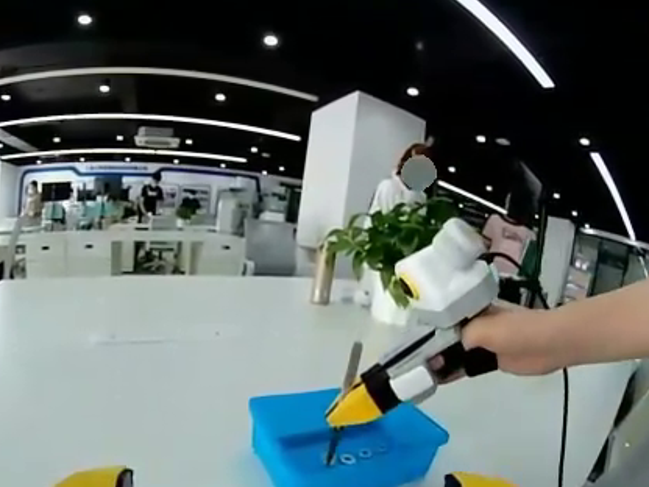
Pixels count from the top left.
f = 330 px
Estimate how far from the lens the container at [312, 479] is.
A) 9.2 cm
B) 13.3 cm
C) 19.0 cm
C
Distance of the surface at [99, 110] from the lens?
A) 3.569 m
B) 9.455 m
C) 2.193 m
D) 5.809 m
A
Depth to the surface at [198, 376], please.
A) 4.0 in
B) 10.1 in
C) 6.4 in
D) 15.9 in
D
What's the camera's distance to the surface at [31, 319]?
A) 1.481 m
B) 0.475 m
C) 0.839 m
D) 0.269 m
B
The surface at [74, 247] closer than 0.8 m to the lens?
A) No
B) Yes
A
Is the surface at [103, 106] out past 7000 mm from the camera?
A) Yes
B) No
B
